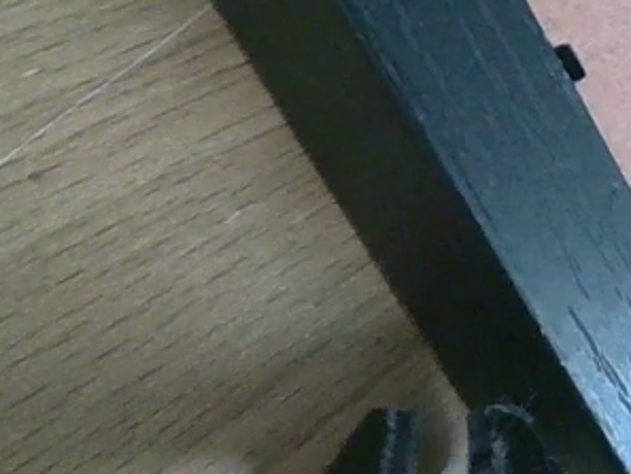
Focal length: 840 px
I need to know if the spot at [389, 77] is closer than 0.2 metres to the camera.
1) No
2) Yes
2
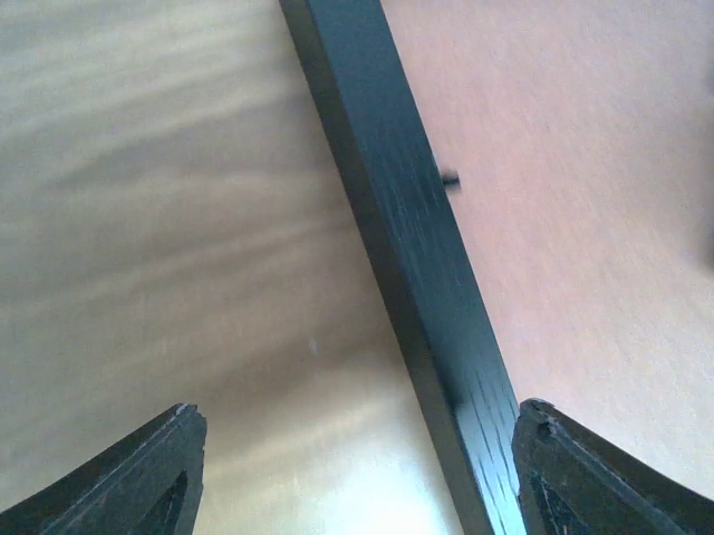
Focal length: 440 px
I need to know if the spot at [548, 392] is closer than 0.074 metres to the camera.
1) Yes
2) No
2
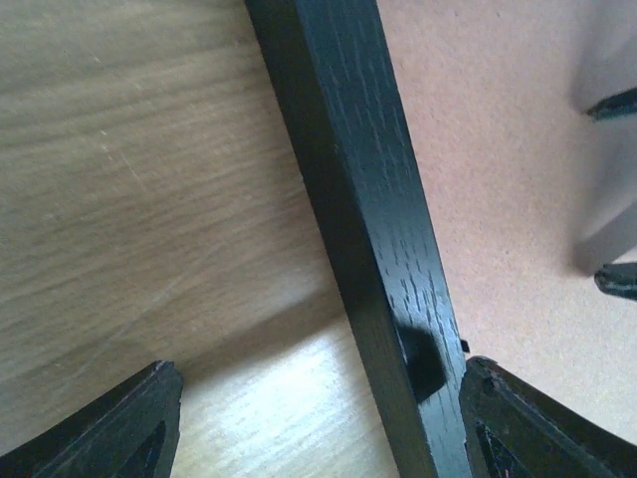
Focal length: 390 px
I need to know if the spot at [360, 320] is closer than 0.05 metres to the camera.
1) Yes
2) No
2
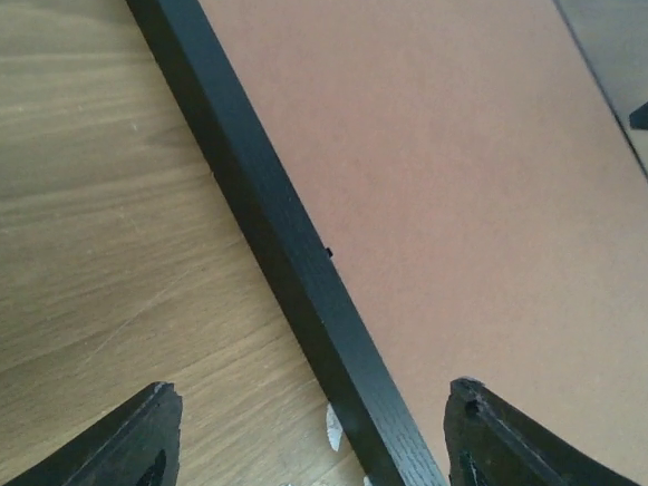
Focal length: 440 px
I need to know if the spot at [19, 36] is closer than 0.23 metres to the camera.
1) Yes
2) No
1
